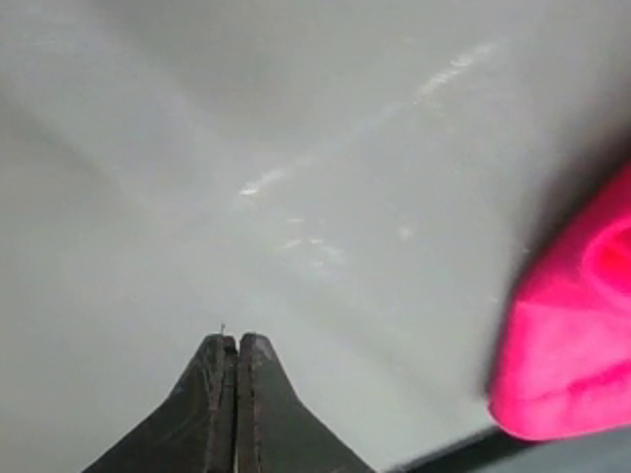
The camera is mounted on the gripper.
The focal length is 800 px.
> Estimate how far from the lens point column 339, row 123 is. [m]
0.167 m
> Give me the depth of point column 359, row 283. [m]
0.218 m
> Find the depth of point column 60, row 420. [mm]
237 mm
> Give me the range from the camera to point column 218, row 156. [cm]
16.5 cm
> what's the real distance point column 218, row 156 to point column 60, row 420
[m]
0.117 m
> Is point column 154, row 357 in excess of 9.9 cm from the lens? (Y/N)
Y
